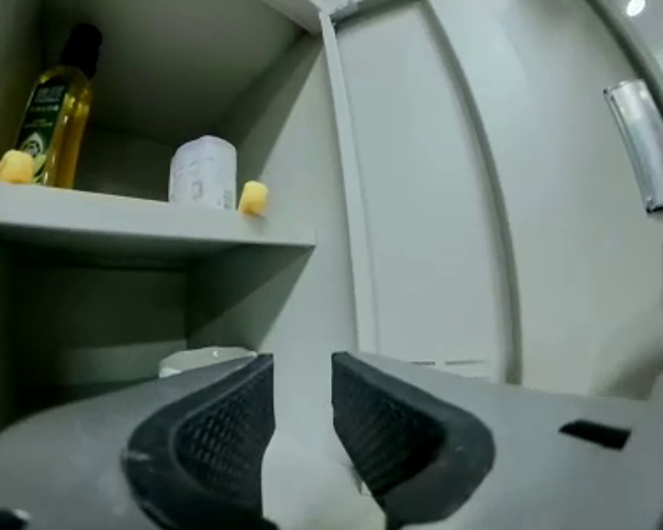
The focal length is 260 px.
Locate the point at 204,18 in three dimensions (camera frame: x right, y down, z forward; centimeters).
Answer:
(-12.2, -24.6, 17.7)

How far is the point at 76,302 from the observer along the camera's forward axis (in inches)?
12.45

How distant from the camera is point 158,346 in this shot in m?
0.411

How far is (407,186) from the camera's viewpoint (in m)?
0.185

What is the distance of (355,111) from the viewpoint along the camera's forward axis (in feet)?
0.667

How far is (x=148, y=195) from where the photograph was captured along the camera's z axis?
41.5 centimetres

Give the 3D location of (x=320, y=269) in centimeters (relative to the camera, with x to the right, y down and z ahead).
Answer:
(-1.0, 0.4, 23.3)

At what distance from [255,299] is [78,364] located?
1.126ft

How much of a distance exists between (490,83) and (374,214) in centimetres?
12.6

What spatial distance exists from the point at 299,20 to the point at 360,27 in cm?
6.3

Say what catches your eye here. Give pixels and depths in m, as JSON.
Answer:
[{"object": "grey locker shelf", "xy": [111, 220], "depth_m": 0.111}, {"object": "dark cap", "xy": [85, 46], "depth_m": 0.133}, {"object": "open grey locker door", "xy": [506, 181], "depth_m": 0.147}, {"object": "short white cylindrical canister", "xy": [202, 171], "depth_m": 0.198}]

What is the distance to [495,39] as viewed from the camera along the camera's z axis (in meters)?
0.138

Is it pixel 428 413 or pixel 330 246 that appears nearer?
pixel 428 413

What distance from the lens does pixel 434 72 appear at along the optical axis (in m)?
0.168

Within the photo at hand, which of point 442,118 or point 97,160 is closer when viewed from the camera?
point 442,118

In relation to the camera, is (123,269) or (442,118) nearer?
(442,118)

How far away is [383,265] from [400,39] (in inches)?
7.71

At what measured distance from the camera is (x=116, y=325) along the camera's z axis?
1.191ft
